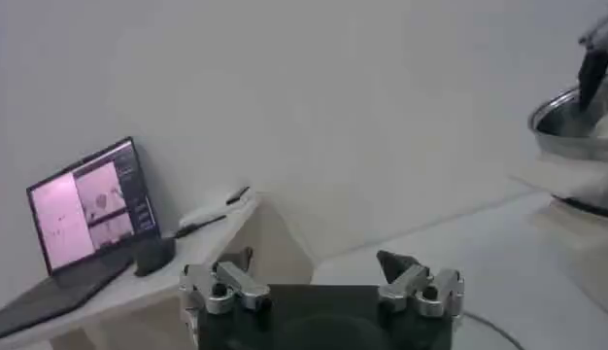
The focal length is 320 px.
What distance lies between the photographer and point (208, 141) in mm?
740

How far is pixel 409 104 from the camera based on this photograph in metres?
0.642

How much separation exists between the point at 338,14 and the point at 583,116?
0.427m

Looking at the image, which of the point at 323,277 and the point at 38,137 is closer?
the point at 323,277

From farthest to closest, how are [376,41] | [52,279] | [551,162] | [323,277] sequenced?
[52,279] → [323,277] → [376,41] → [551,162]

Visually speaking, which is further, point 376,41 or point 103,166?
point 103,166

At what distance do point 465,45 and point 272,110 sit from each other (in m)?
0.395

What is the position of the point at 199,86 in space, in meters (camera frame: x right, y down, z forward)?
(-0.232, -0.198, 0.708)

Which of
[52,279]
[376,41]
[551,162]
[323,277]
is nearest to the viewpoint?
[551,162]

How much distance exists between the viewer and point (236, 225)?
580mm

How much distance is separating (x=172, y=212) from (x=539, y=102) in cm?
83.5

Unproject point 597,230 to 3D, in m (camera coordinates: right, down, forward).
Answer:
(0.262, 0.050, 0.287)

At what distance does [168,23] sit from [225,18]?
132mm

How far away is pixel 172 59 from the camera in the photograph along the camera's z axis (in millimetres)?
702

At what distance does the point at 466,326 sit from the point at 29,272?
1164 millimetres

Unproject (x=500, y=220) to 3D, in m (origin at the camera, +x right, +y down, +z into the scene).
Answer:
(0.369, 0.085, 0.602)

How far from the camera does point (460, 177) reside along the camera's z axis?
2.176 feet

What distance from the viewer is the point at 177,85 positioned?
2.349ft

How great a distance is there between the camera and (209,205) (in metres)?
0.752

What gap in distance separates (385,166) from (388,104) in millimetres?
130

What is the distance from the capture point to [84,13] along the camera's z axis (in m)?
0.707

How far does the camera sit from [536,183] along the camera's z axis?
291 millimetres

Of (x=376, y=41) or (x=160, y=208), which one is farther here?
(x=160, y=208)
